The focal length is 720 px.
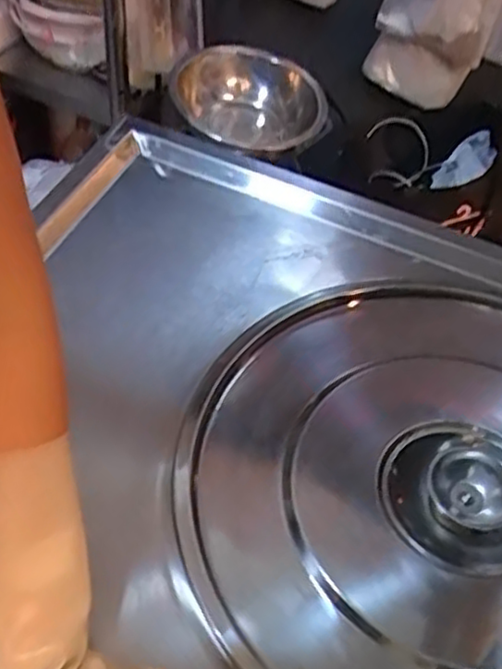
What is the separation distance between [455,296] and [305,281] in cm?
12.5

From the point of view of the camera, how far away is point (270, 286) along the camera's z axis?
24.44 inches

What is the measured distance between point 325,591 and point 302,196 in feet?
1.240

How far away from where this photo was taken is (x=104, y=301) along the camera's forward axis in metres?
0.632

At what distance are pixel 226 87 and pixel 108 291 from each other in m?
0.666

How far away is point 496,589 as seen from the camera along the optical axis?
0.435 metres

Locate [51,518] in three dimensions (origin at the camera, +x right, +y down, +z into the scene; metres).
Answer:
(-0.101, 0.093, 0.353)

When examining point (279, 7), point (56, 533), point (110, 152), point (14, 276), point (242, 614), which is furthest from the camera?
point (279, 7)

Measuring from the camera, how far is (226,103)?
4.023 ft

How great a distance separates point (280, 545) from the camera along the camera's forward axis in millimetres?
463

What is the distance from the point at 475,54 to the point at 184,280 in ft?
2.514

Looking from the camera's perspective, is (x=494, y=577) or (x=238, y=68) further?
(x=238, y=68)

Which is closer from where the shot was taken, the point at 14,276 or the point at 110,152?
the point at 14,276

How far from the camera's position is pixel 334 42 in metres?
1.291

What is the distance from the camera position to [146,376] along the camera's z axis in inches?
22.95

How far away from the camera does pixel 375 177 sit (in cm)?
130.5

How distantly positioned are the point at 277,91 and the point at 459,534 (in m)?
0.891

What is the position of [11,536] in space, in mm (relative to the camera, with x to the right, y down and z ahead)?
(-117, 98, 339)

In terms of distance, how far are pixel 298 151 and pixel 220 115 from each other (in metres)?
0.138

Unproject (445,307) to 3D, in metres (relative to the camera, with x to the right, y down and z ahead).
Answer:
(0.161, -0.021, 0.614)

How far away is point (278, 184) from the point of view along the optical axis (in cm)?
69.2

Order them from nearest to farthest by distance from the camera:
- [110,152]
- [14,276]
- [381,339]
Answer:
[14,276], [381,339], [110,152]
